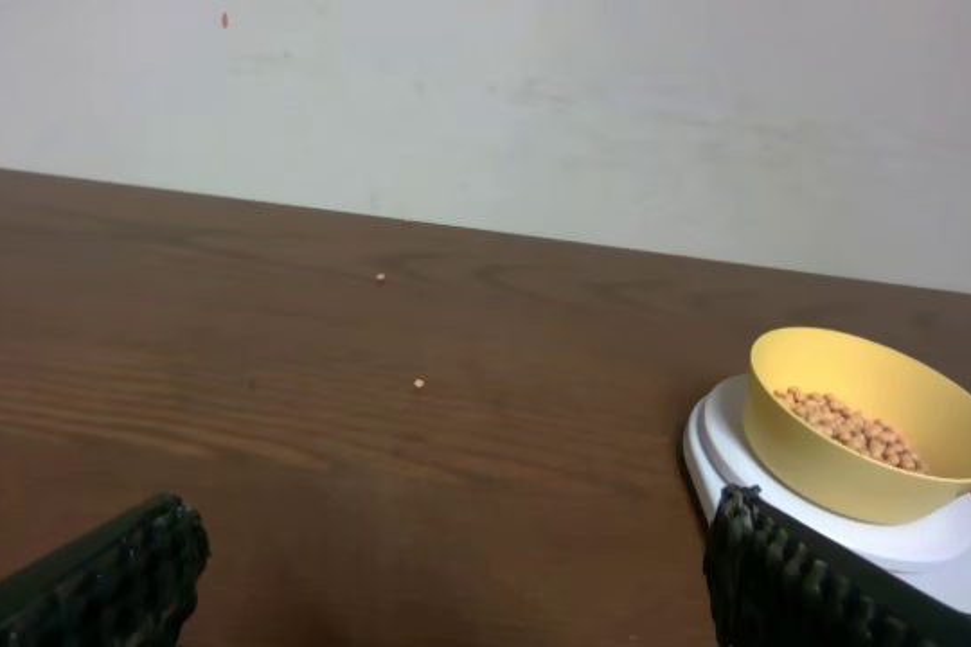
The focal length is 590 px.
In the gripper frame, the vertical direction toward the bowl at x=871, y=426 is down.
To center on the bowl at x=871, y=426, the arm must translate right.
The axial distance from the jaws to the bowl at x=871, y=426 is 20.1 centimetres.
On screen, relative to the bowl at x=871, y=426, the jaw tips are lower.
